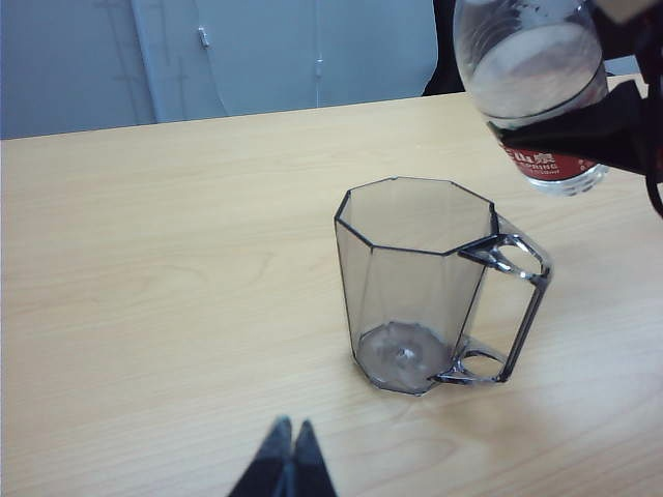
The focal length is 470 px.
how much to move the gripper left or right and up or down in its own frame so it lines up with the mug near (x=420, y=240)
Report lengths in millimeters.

54 millimeters to the right and 49 millimeters down

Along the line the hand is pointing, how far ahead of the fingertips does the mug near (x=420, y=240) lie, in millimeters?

179 millimeters

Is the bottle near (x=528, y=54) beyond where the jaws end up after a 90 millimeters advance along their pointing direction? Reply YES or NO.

YES

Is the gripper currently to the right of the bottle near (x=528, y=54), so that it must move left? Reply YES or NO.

NO

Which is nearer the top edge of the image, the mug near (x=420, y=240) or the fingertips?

the mug near (x=420, y=240)

